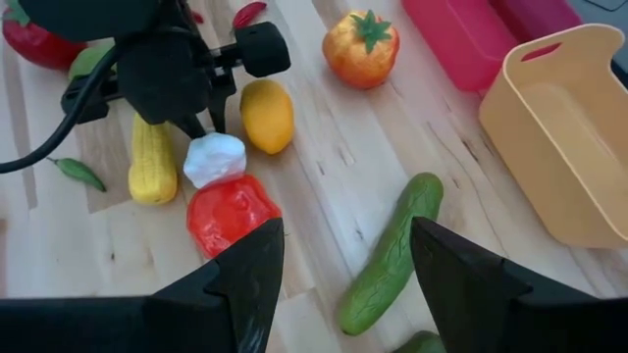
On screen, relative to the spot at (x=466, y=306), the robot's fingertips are higher.
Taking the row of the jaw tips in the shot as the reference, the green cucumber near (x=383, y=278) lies below it.
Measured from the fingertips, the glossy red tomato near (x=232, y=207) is 164 millimeters away.
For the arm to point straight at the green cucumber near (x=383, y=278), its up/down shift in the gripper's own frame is 111 millimeters down.
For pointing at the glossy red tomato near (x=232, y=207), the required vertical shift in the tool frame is down.
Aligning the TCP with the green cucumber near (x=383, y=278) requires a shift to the right.
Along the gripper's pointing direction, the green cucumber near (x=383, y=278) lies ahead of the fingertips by 117 millimeters.
